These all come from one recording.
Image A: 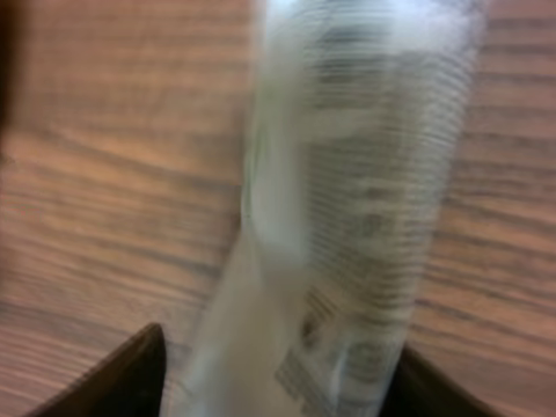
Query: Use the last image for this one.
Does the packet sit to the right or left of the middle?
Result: Right
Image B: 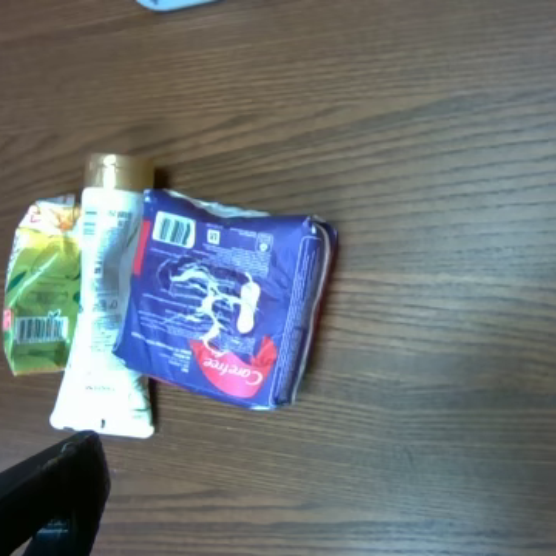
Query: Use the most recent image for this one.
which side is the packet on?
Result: Left
